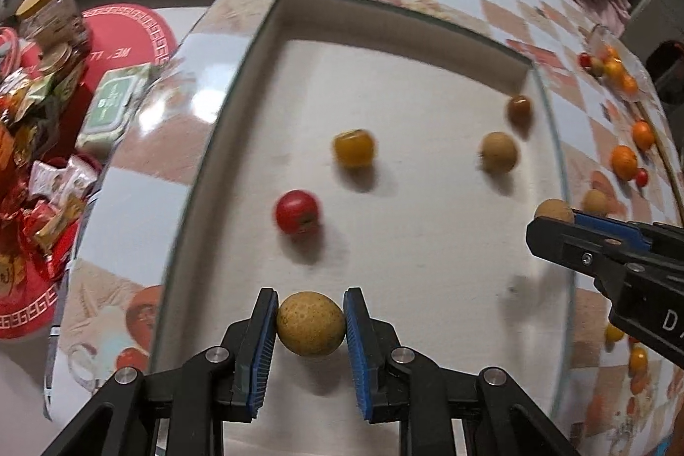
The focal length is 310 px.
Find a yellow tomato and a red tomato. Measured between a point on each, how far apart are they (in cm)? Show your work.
Yellow tomato: pixel (354, 148), depth ≈ 15.0 cm
Red tomato: pixel (298, 211), depth ≈ 13.6 cm
Gap across the image ≈ 4.2 cm
Depth gap = 15.0 − 13.6 = 1.4 cm
Total distance = √(gap across the image² + depth gap²) = √(4.2² + 1.4²) = 4.4 cm
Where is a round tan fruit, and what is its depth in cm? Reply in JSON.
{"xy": [311, 325], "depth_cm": 10.3}
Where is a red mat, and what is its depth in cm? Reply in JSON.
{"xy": [130, 34], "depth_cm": 45.2}
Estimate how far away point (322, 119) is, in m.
0.177
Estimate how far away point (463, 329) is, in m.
0.145
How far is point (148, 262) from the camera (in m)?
0.150
